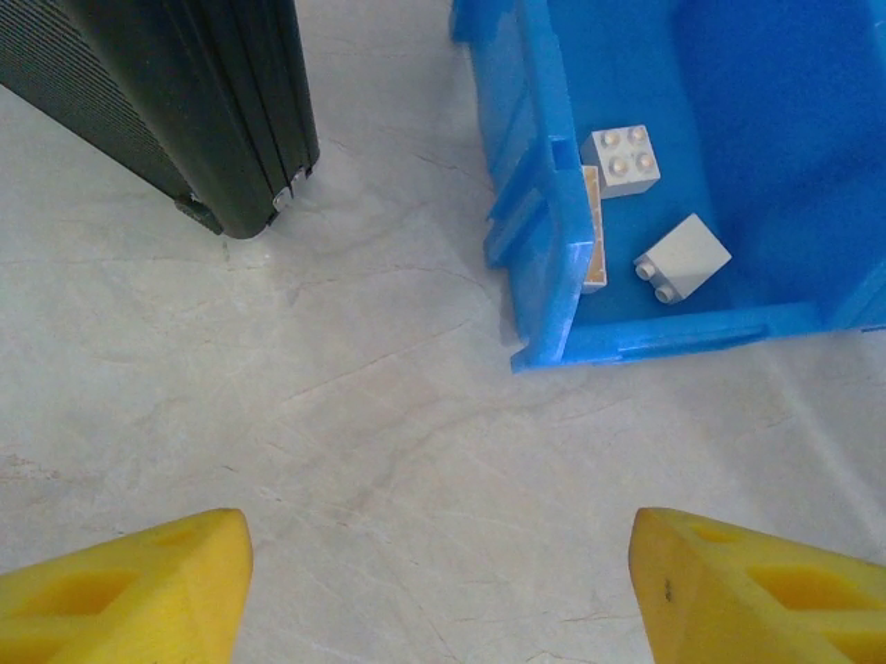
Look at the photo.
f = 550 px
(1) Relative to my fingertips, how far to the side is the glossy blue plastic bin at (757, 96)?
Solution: 16.1 cm to the right
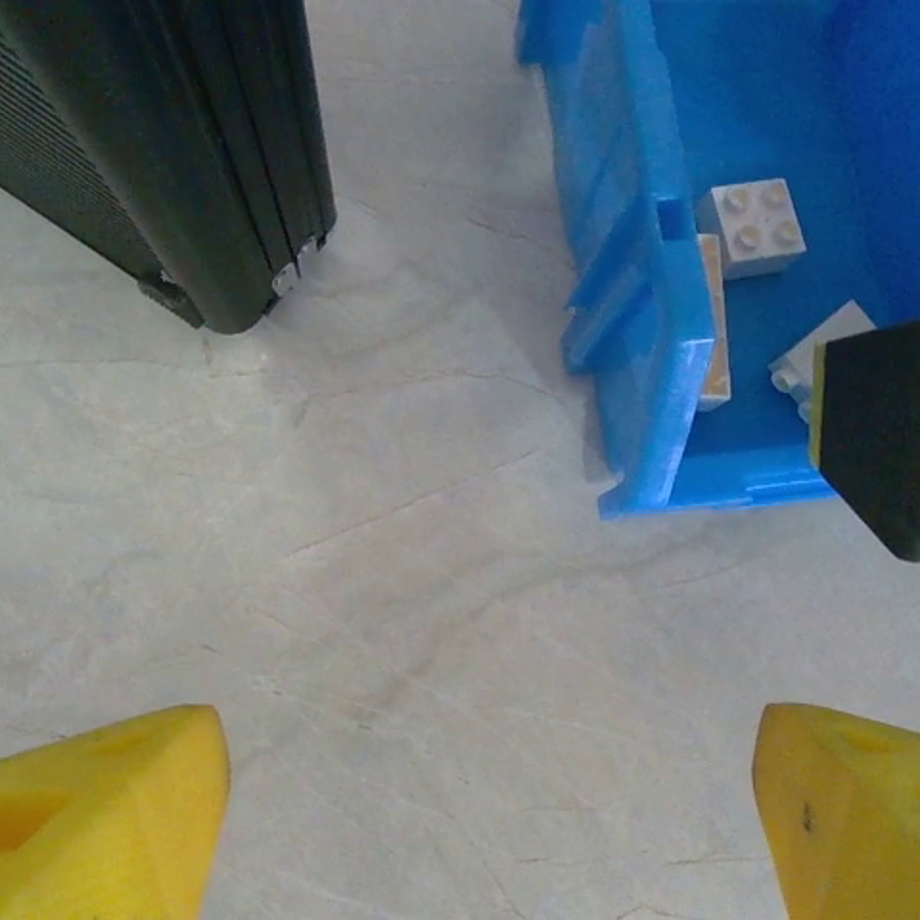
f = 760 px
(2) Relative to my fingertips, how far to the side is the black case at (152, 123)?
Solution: 6.8 cm to the left
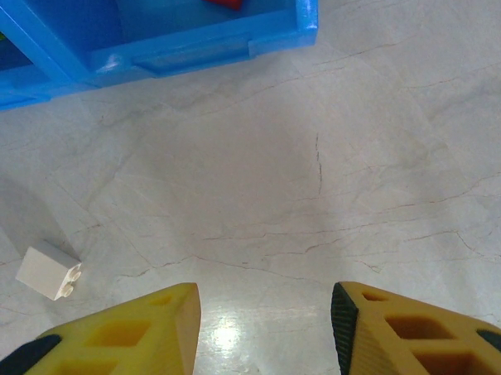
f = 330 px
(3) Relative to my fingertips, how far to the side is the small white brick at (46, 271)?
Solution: 17.4 cm to the left
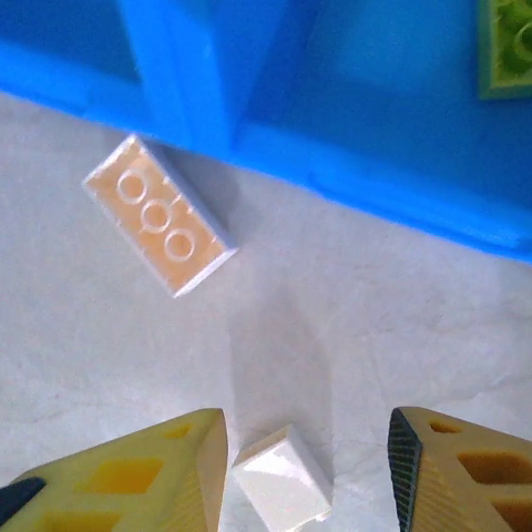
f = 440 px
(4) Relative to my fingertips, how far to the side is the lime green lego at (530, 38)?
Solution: 8.4 cm to the right
